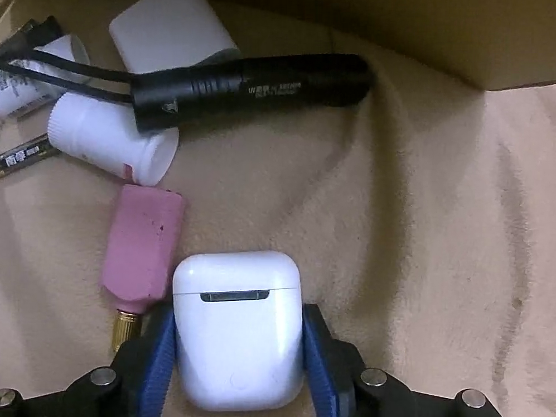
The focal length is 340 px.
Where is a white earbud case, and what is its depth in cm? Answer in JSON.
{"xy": [238, 303], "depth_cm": 10.5}
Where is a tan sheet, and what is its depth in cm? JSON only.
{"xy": [501, 245], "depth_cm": 11.1}
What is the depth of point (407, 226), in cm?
11.5
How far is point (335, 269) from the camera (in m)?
0.12
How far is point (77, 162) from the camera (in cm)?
13.0
